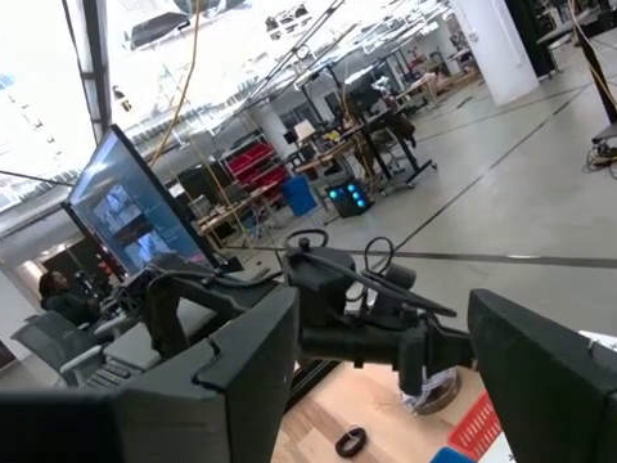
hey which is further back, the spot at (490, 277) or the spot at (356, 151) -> the spot at (356, 151)
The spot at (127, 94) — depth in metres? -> approx. 4.60 m
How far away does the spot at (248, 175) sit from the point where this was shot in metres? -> approx. 5.37 m
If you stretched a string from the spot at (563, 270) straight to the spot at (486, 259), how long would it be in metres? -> approx. 0.59 m
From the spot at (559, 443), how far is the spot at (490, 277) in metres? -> approx. 2.66 m
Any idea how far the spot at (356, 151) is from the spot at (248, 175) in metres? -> approx. 1.41 m
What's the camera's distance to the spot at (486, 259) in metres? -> approx. 2.68 m
